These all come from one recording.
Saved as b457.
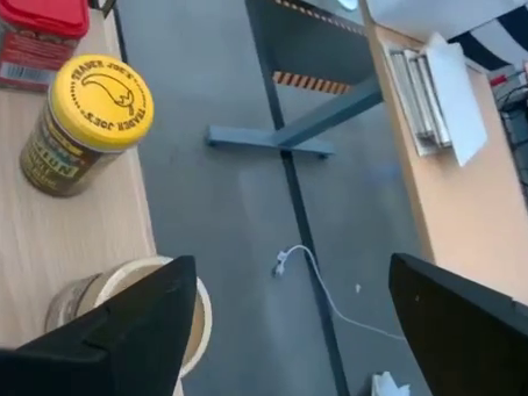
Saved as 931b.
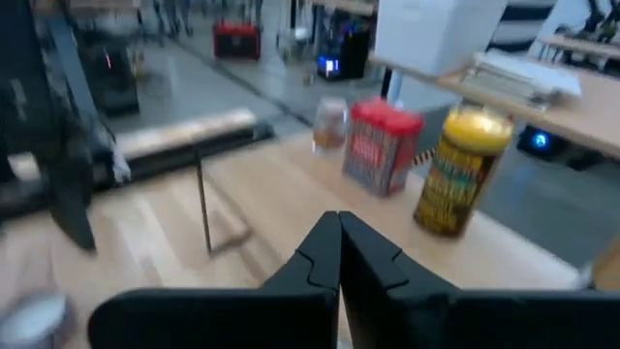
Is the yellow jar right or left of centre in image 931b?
right

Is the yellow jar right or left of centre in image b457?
left

